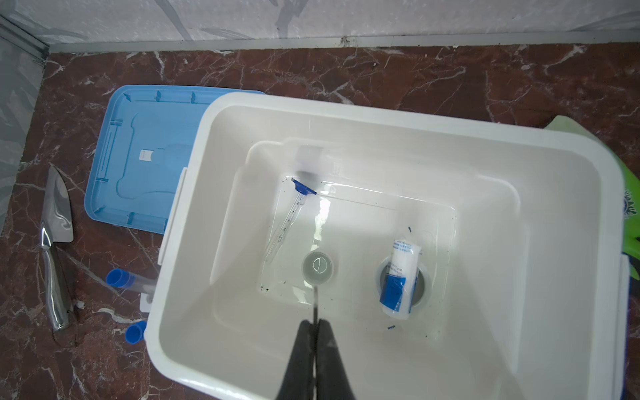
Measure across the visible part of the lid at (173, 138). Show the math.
Real size ≈ 25.4 cm
Edges: (152, 231), (186, 86)
Size in the image = √((186 - 152)² + (231 - 86)²) = 149 px
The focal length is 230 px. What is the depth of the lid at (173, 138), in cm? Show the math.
Depth = focal length · real size / size in the image = 230 · 25.4 / 149 = 39.2 cm
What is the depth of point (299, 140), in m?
0.248
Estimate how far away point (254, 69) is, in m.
0.411
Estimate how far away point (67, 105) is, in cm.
47.3
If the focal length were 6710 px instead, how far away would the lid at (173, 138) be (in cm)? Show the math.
Depth = focal length · real size / size in the image = 6710 · 25.4 / 149 = 1143.9 cm
